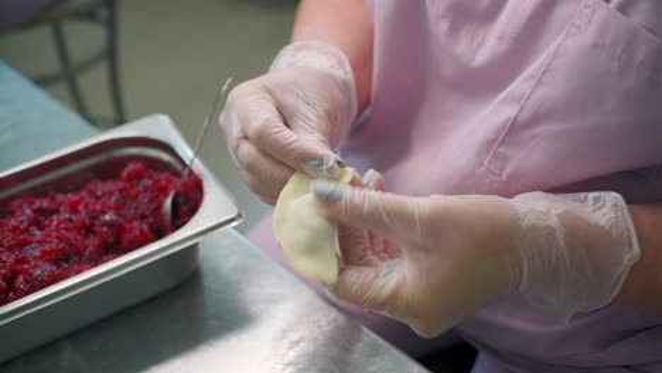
Comparing the pale dough piece with the metal spoon handle, the nearer to the camera is the pale dough piece.
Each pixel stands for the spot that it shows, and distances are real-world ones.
The direct distance between pixel [529, 116] and pixel [456, 75] works out to 7.9 cm.
Measured in 3D, the distance from the metal utensil at [194, 153] to the pale dough piece at [307, 229] is 16.6 cm.
The disposable glove at [478, 253] lies at roughly 52.1 cm from the camera.
